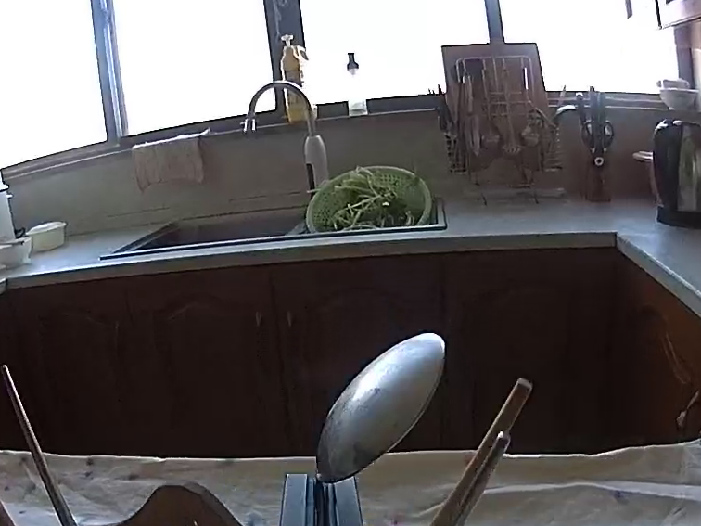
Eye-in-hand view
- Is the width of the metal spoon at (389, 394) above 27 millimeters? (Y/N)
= N
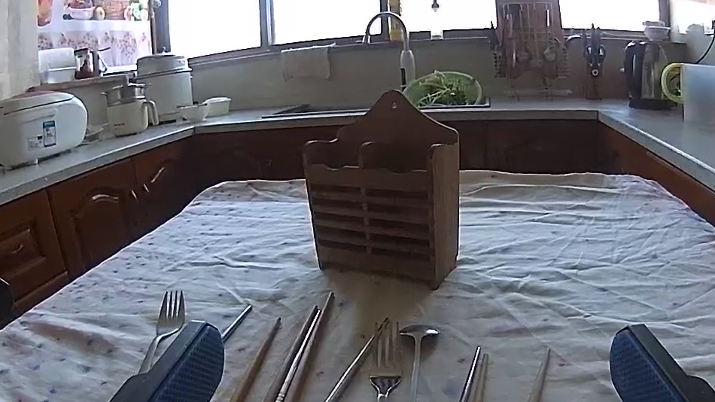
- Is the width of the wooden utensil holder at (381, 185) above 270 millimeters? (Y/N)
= N
